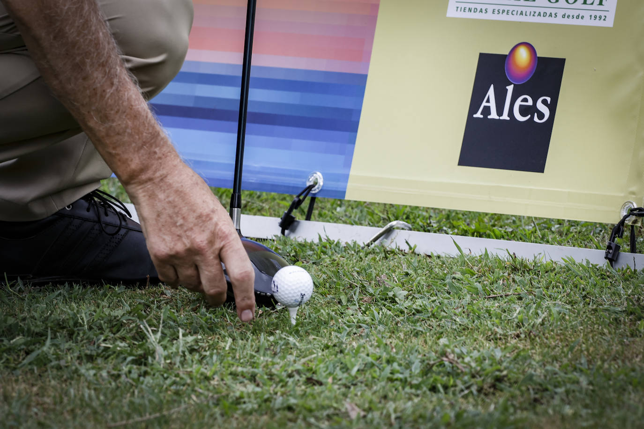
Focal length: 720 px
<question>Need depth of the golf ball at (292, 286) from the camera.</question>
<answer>729 mm</answer>
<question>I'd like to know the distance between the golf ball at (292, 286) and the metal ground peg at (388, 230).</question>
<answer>338 mm</answer>
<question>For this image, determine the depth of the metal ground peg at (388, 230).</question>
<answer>1039 mm</answer>
